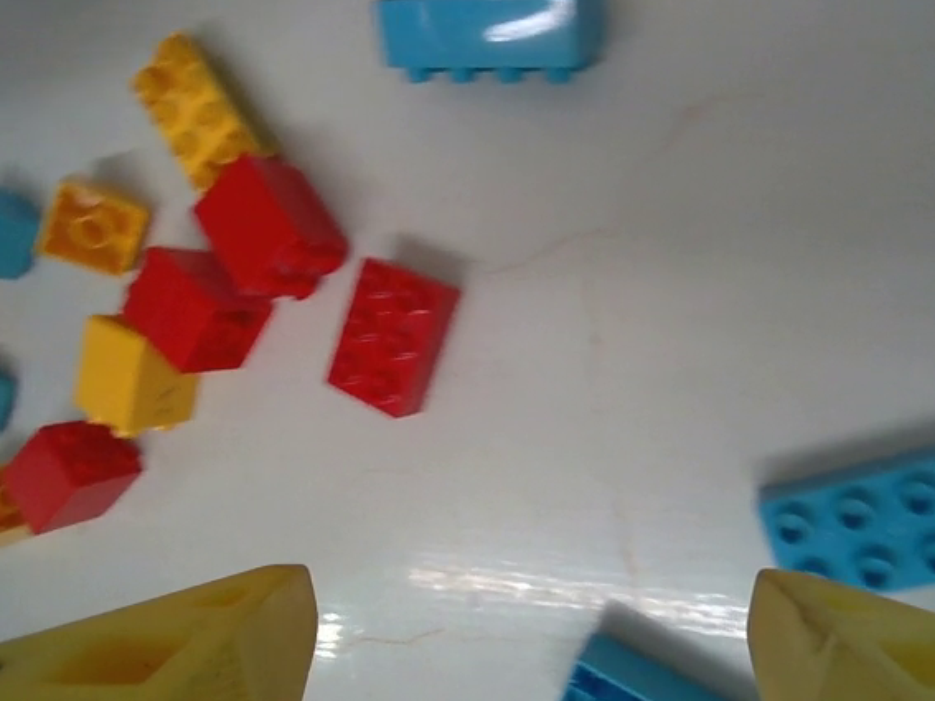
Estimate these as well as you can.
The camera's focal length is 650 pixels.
What's the remaining forward stroke to the blue plate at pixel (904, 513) in millimeters? A rough figure will do. Tell me briefly.
Around 63 millimetres forward.
Before grasping the lone red brick, should you move the gripper right? True or false?
false
For the blue plate, what's the left/right correction for the gripper in millimeters? A rough figure will do. Tell me briefly.
Maybe 95 millimetres right.
In the approach direction, what's the distance between the fingertips and the lone red brick in millimeters? A rough figure will do. Tell me briefly.
That'd be 130 millimetres.
